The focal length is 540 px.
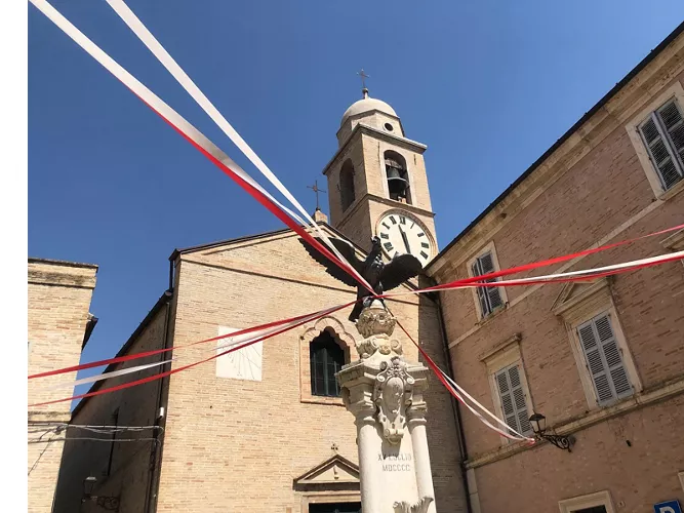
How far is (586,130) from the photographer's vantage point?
1176 cm

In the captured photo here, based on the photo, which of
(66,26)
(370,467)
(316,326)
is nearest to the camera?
(66,26)

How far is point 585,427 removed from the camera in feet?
35.1

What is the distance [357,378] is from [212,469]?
6.30 meters

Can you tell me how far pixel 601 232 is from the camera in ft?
36.4

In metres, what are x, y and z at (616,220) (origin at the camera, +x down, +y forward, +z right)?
(-0.75, 10.79, 5.63)

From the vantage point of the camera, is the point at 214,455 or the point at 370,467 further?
the point at 214,455

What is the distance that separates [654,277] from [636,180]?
2037 millimetres

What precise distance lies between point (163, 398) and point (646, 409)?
30.9 feet

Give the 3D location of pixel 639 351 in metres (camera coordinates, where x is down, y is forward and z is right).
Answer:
(1.79, 9.92, 5.61)

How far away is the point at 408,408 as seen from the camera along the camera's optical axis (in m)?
6.02

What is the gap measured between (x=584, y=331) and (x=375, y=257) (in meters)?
6.50

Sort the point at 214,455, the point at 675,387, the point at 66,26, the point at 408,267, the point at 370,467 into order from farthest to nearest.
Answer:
the point at 214,455 > the point at 675,387 > the point at 408,267 > the point at 370,467 > the point at 66,26

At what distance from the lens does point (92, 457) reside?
1713 centimetres

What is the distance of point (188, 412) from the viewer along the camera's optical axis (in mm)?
11133

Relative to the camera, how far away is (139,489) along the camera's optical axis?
11.5 meters

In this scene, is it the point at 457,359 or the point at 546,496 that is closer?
the point at 546,496

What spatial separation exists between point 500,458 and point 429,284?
18.8ft

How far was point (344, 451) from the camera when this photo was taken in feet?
40.7

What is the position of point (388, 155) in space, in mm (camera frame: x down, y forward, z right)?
(-4351, 23195, 1992)

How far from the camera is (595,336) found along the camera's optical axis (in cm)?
1089

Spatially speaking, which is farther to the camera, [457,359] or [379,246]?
[457,359]

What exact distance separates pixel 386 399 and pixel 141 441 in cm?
845
